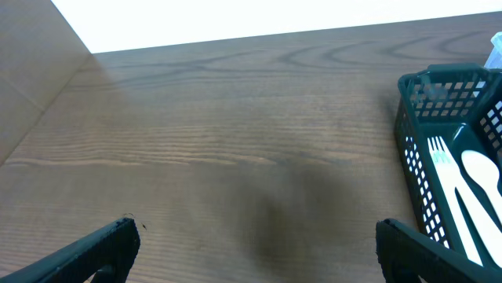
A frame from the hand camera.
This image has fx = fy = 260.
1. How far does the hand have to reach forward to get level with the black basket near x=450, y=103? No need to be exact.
26 centimeters.
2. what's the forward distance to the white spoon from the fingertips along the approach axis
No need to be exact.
It's 20 centimeters.
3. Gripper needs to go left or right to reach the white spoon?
Right!
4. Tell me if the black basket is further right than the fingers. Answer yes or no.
Yes.
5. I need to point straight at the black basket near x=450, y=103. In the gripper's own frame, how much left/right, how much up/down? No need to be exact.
It's 27 centimeters right and 3 centimeters down.
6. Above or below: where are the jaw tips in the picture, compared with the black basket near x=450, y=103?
The jaw tips appear below the black basket near x=450, y=103 in the picture.
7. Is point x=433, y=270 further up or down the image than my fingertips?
In the image, point x=433, y=270 appears further down.
